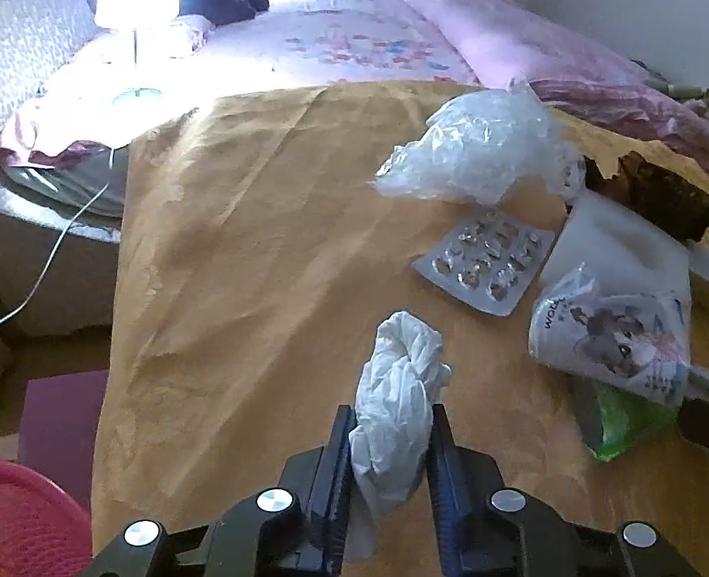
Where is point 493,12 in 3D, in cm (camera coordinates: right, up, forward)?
(44.9, 94.8, 119.6)

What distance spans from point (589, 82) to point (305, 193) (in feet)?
2.646

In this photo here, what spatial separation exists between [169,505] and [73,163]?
750 mm

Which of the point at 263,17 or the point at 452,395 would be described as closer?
the point at 452,395

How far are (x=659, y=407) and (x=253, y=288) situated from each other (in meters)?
0.189

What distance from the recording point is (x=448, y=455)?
9.0 centimetres

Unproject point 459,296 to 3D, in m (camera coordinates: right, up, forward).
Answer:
(0.050, -0.004, 0.201)

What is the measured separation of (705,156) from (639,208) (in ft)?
3.205

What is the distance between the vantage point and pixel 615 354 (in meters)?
0.147

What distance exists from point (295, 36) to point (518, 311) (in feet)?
3.844

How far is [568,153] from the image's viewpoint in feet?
0.702

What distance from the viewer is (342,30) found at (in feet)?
3.823

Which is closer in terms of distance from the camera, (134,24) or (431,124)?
(431,124)

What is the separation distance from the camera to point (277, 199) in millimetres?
249

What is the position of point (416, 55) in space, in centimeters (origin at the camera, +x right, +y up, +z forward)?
(15.0, 61.0, 100.2)

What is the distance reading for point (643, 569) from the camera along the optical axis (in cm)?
4.8

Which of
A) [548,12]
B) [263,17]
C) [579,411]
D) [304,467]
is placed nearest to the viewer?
[304,467]

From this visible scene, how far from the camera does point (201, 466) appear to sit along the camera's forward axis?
0.138m

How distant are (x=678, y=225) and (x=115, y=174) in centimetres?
79.3

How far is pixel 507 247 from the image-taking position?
9.26 inches

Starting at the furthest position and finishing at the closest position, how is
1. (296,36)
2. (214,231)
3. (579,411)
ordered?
1. (296,36)
2. (214,231)
3. (579,411)

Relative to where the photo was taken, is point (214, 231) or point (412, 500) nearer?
point (412, 500)

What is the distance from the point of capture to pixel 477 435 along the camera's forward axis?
0.157 m
